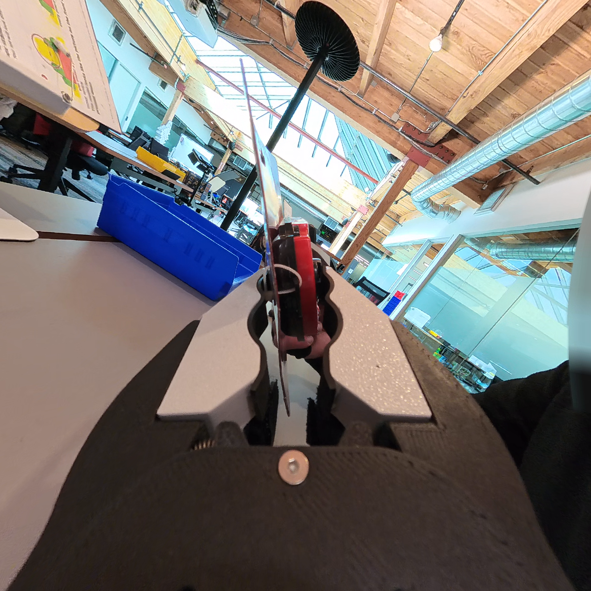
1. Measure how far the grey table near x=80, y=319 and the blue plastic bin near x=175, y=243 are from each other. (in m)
approximately 0.240 metres
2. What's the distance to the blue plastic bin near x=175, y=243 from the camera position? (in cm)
approximately 46.0 centimetres
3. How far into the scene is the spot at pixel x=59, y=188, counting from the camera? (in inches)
approximately 90.1 inches
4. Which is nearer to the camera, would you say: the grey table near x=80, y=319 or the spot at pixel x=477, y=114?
the grey table near x=80, y=319
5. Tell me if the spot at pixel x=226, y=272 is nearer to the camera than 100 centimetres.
yep
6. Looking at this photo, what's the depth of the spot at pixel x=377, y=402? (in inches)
approximately 2.6 inches
